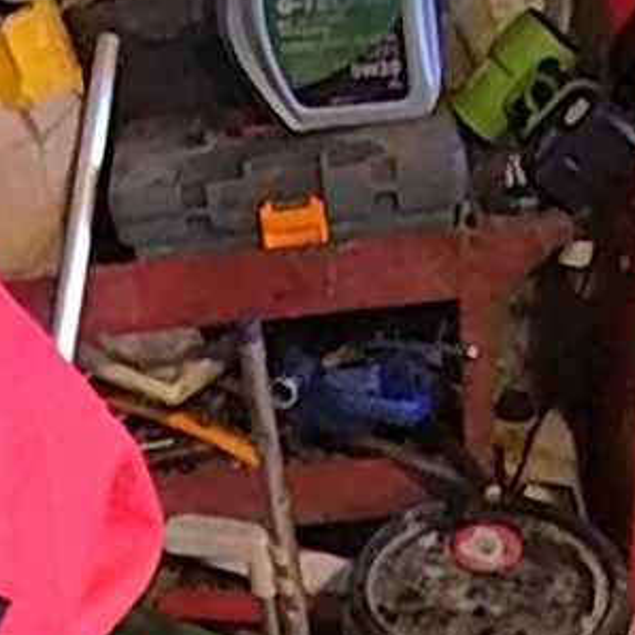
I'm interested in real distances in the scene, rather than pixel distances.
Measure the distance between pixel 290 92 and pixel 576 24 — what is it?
634 mm

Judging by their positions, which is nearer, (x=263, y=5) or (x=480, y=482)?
(x=263, y=5)

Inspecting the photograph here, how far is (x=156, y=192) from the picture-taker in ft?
5.122

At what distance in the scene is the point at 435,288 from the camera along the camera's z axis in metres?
1.578

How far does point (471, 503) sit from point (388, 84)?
499 mm

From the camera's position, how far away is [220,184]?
1.548m

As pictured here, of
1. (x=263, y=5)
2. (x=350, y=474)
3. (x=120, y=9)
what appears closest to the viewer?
(x=263, y=5)

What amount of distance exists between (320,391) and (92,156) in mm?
390

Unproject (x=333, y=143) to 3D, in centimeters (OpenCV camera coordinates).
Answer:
(1.7, -18.6, 153.7)

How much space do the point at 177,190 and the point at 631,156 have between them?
493 mm

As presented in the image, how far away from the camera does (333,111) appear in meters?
1.523

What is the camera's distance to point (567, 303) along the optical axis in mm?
1937

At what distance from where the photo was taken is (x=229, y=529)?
1157mm

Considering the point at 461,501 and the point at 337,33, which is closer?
the point at 337,33

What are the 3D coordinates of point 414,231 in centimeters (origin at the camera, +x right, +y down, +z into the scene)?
(10.6, -9.3, 155.1)

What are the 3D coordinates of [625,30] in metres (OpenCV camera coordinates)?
(0.383, -0.355, 1.805)

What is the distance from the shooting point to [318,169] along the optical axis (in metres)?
1.534

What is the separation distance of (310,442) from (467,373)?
0.254 metres

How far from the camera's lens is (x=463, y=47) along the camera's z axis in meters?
1.869

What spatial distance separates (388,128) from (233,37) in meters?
0.198

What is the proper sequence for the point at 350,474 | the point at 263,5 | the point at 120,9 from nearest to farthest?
the point at 263,5
the point at 120,9
the point at 350,474

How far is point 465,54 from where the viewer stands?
187.0 cm
